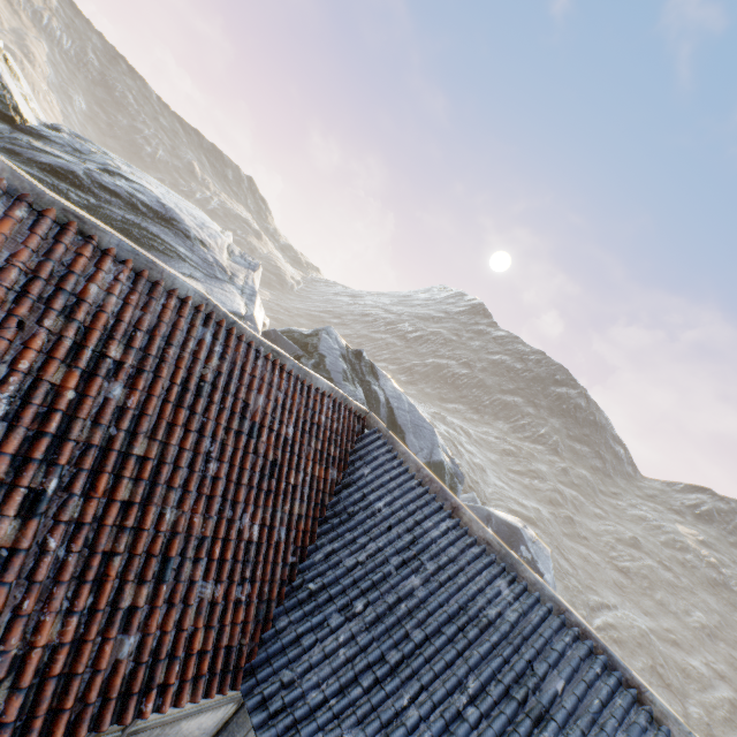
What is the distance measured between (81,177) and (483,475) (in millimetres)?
51626

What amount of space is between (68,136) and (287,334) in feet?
53.7

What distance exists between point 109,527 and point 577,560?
56.6 meters

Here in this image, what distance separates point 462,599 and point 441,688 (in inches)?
41.6

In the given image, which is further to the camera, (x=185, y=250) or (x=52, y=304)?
(x=185, y=250)

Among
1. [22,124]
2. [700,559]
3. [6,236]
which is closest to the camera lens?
[6,236]

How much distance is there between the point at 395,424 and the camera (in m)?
22.8

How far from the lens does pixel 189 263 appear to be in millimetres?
18406

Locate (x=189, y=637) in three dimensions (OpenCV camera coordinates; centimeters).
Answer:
(-191, 287, 393)

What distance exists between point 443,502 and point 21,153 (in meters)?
21.4

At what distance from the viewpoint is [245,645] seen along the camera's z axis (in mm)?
4445

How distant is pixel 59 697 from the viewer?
2957 millimetres

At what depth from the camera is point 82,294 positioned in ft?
11.9

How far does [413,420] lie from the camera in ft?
78.0

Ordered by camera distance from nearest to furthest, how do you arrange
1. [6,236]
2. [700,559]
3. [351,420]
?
1. [6,236]
2. [351,420]
3. [700,559]

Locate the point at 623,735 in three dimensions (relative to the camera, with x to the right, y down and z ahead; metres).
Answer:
(2.84, 4.09, 4.11)

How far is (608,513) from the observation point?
223 ft

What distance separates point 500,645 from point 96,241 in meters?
6.73

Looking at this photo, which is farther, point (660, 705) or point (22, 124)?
point (22, 124)

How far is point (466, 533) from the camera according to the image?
19.8 feet

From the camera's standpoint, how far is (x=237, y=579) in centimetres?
458

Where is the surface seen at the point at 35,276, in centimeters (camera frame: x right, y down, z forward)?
(-300, -82, 331)

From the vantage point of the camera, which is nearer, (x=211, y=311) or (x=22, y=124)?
(x=211, y=311)
